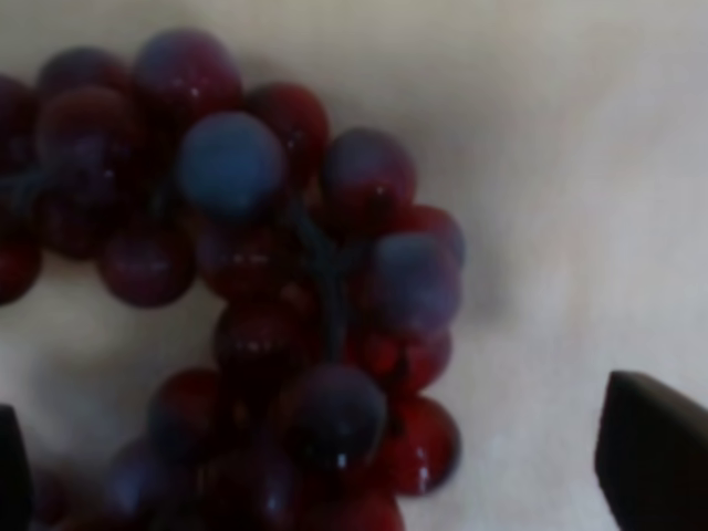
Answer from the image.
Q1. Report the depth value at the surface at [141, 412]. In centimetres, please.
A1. 16.9 cm.

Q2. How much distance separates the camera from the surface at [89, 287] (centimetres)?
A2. 16.0 cm.

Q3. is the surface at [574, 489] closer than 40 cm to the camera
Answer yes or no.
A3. Yes.

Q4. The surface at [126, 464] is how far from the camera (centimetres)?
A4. 14.6 cm.

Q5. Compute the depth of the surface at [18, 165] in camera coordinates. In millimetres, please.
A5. 137 mm.

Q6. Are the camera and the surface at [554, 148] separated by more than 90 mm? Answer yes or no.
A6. Yes.

